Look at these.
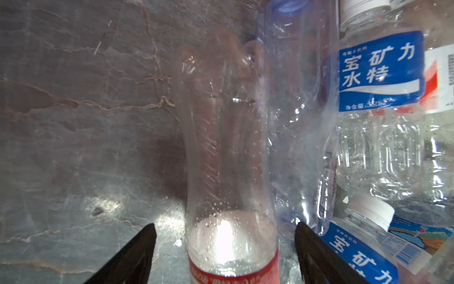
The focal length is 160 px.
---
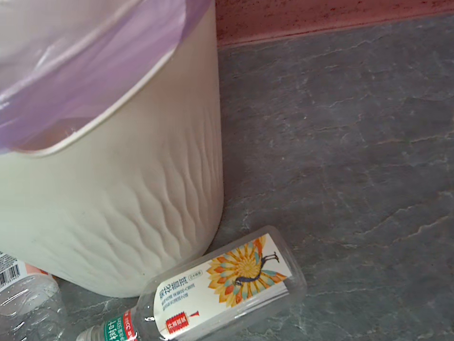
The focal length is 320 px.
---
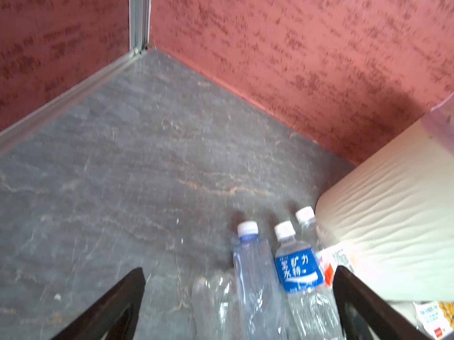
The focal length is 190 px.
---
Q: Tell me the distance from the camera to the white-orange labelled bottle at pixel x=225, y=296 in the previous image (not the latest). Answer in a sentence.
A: The white-orange labelled bottle at pixel x=225, y=296 in the previous image (not the latest) sits about 260mm away.
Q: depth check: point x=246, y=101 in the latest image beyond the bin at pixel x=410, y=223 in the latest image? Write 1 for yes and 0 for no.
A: 1
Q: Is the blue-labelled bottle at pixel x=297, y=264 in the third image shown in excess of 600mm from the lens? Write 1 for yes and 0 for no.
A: 0
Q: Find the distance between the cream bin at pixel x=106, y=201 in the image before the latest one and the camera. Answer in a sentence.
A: It's about 167mm away.
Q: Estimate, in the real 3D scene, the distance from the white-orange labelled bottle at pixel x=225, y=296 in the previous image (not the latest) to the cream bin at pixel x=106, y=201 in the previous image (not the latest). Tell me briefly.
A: Approximately 138mm.
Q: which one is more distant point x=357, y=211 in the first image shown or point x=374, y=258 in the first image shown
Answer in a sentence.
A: I'd go with point x=357, y=211 in the first image shown.
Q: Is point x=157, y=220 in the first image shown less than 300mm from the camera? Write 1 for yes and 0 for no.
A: 1
